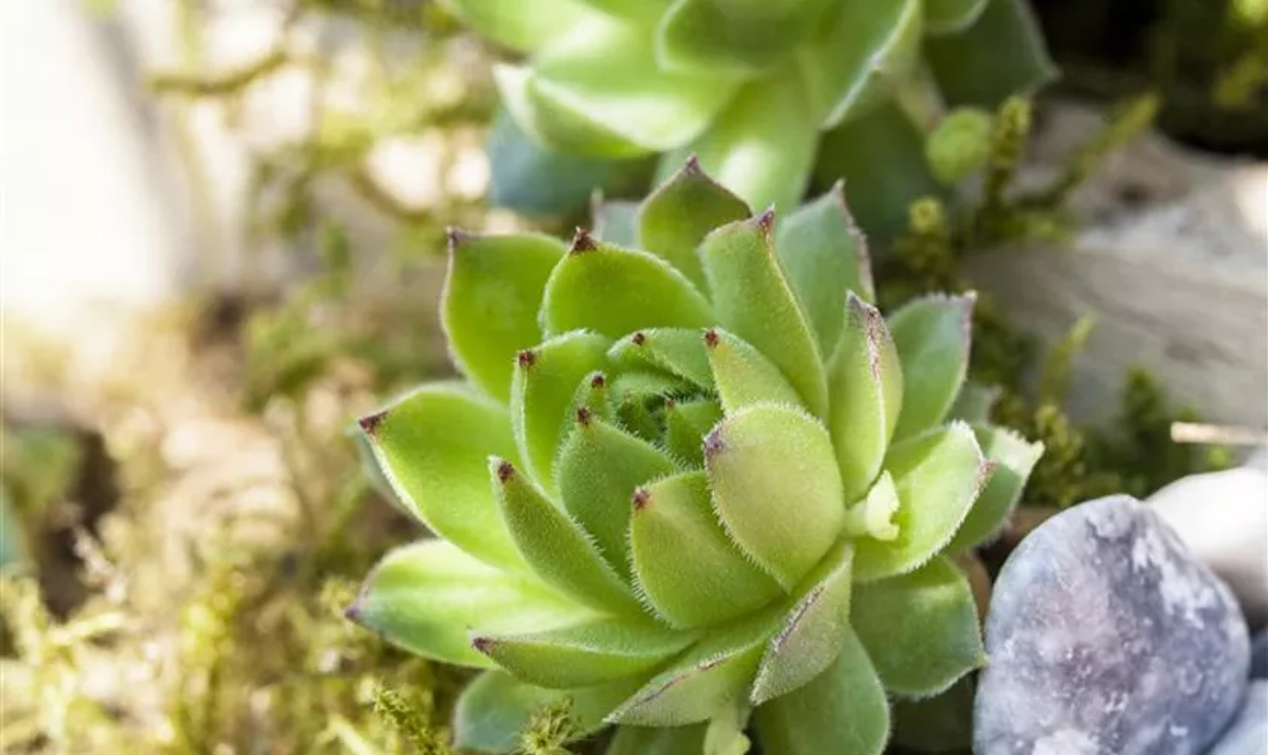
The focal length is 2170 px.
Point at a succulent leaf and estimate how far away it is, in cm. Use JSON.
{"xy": [453, 601], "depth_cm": 22.1}
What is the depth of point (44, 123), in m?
0.321
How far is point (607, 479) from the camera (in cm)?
20.4
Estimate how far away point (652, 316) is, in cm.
21.6
